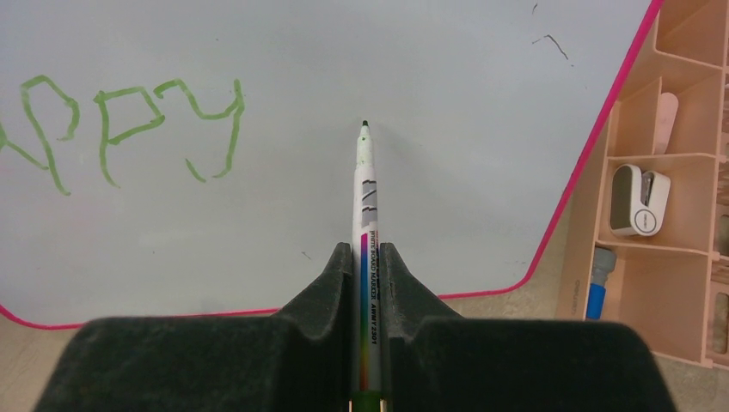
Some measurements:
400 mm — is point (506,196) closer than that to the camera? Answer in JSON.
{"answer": true}

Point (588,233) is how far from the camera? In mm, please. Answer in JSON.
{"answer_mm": 333}

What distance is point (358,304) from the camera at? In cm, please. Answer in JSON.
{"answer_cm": 11.3}

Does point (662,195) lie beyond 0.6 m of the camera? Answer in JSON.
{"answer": false}

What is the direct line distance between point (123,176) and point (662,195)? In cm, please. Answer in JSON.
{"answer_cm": 41.4}

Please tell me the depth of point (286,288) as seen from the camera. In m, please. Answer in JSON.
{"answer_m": 0.294}

